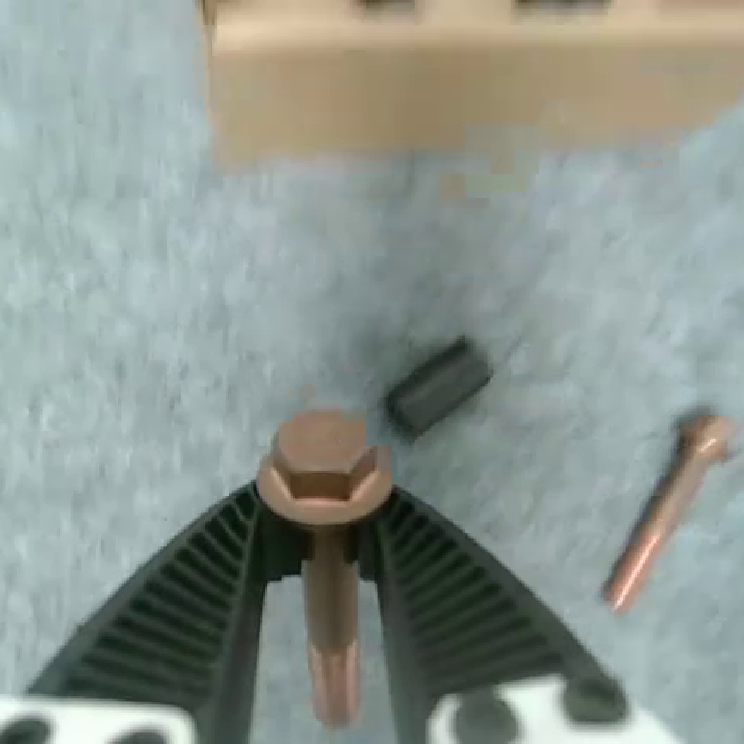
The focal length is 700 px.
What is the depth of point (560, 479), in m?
0.249
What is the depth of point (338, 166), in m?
0.251
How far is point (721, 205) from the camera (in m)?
0.279
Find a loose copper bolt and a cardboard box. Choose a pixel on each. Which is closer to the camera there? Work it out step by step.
Loose copper bolt: at (664, 504), depth ≈ 24.6 cm
Cardboard box: at (521, 86), depth ≈ 21.9 cm
Depths: 21.9 < 24.6
Closer to the camera: cardboard box
